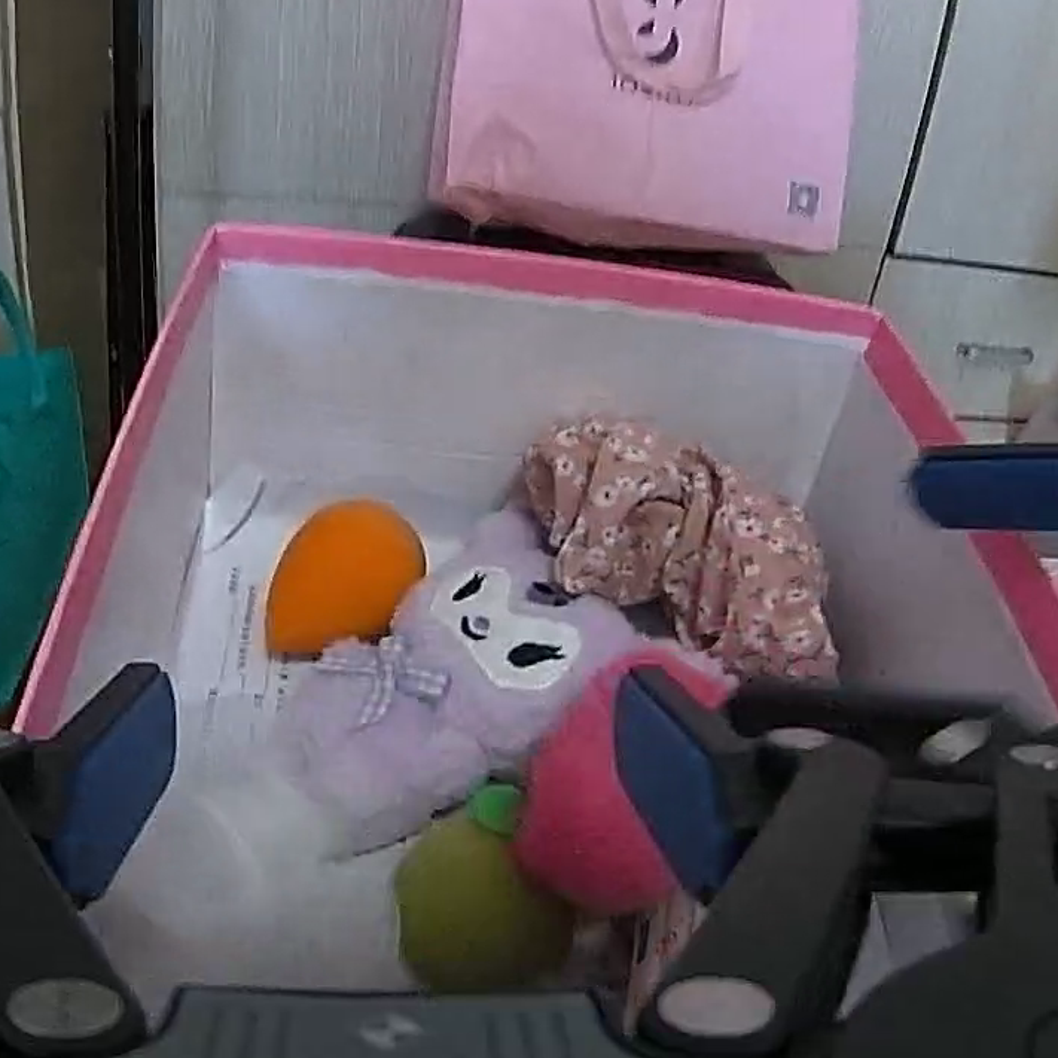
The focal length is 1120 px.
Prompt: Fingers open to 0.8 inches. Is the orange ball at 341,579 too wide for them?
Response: yes

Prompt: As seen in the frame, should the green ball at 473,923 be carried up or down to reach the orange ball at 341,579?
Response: up

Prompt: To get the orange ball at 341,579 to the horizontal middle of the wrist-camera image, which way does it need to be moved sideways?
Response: right

